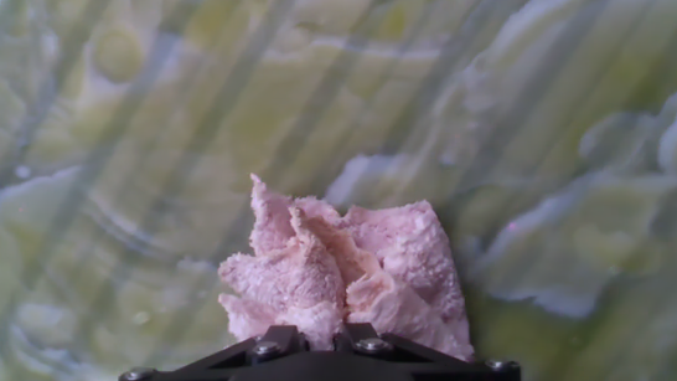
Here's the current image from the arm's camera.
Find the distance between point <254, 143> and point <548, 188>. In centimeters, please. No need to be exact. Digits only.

14

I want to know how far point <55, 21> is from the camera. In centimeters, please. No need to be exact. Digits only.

28

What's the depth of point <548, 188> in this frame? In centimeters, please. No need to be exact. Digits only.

26

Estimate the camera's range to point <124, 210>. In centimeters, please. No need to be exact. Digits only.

28

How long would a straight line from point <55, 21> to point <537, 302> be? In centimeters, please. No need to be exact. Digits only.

27

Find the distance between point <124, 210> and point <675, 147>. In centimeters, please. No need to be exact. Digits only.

26

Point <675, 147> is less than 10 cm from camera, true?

No.

